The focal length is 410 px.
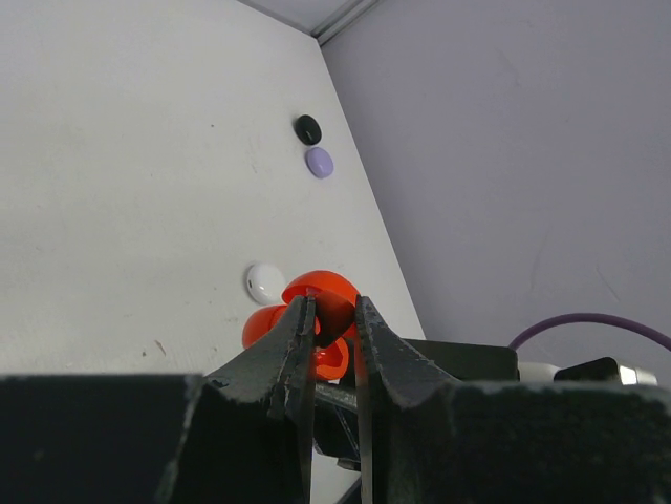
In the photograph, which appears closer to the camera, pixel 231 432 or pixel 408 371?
pixel 231 432

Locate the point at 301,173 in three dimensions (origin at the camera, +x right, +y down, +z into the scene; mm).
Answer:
(-52, -123, 616)

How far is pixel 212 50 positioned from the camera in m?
0.549

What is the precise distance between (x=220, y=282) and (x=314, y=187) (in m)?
0.248

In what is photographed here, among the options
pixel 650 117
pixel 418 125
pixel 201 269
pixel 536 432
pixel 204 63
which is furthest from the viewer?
pixel 418 125

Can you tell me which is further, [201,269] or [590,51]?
[590,51]

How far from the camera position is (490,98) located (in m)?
0.678

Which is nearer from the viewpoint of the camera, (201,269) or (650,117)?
(201,269)

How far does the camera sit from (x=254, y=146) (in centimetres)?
55.3

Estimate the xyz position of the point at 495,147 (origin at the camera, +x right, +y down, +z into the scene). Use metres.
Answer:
(0.266, -0.181, 0.684)

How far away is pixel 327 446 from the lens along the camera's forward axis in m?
0.216

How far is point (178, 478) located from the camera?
1.22 inches

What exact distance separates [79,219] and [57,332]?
0.097 m

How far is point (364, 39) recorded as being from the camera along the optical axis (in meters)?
0.789

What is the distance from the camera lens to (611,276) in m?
0.617

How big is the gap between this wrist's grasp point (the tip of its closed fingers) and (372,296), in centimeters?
51.5

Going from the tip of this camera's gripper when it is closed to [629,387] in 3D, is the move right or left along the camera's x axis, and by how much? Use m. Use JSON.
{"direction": "right", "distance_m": 0.024}

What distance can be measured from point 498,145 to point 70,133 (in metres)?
0.604

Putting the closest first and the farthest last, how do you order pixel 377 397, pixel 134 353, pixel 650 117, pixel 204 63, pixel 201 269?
1. pixel 377 397
2. pixel 134 353
3. pixel 201 269
4. pixel 204 63
5. pixel 650 117

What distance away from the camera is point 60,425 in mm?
31

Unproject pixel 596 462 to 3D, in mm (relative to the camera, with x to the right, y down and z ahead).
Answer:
(19, 15, 29)

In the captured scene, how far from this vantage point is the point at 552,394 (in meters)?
0.033

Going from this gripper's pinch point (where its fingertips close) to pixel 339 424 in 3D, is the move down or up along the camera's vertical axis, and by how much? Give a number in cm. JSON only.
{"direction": "down", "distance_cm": 6.6}

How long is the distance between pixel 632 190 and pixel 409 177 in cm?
35.0

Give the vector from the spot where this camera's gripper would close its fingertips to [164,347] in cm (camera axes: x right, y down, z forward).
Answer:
(-15.5, 6.4, 22.0)

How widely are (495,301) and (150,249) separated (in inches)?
22.38

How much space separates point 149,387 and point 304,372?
0.056 metres
